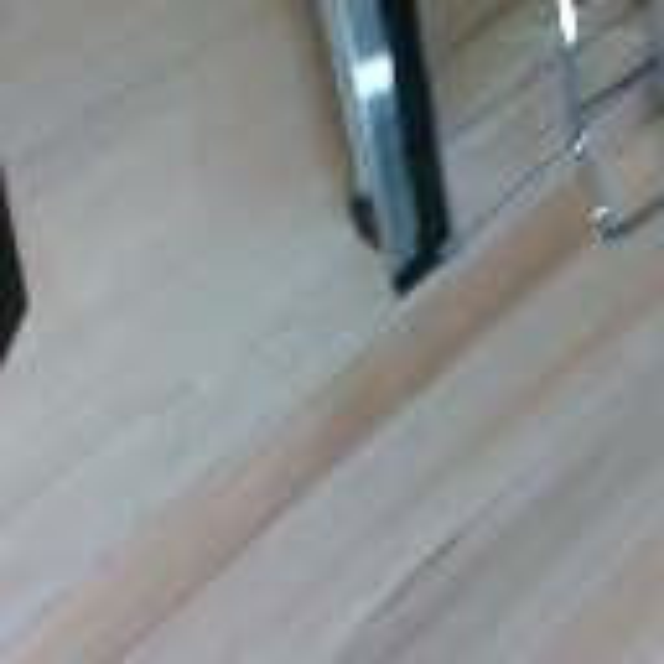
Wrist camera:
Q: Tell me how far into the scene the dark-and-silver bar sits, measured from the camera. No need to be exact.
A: 22 cm
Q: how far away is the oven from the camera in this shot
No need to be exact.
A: I can't see the oven here.
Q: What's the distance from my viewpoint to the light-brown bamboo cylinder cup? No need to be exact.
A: The camera can't see the light-brown bamboo cylinder cup from here.
